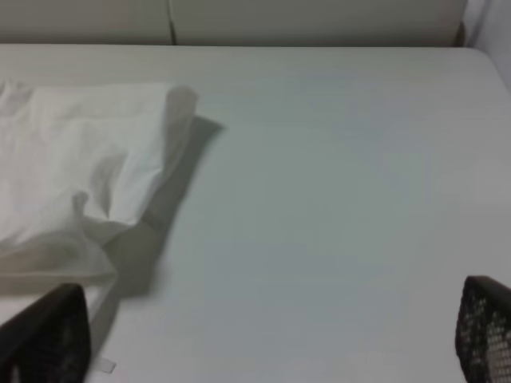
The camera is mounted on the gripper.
Operator: Which direction, left or right, aligns the end effector with the white cloth at (88, 153)?
Robot: left
Operator: How far does the TCP still need to travel forward to reach the level of the white cloth at (88, 153)? Use cm. A rough figure will do.
Robot: 34 centimeters
